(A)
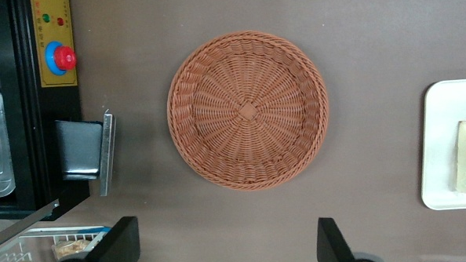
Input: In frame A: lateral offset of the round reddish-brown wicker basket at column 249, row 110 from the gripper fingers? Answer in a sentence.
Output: The side offset from the fingertips to the round reddish-brown wicker basket at column 249, row 110 works out to 0.7 centimeters to the right.
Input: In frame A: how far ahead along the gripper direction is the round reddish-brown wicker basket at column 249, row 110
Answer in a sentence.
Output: The round reddish-brown wicker basket at column 249, row 110 lies ahead of the gripper tips, along the gripper axis, by 43.5 centimeters.
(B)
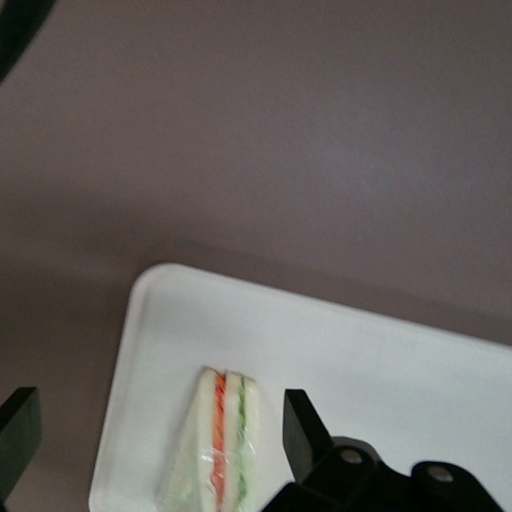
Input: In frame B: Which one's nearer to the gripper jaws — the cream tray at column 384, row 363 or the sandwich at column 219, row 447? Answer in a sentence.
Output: Of the two candidates, the cream tray at column 384, row 363 and the sandwich at column 219, row 447, the one nearest the TCP is the sandwich.
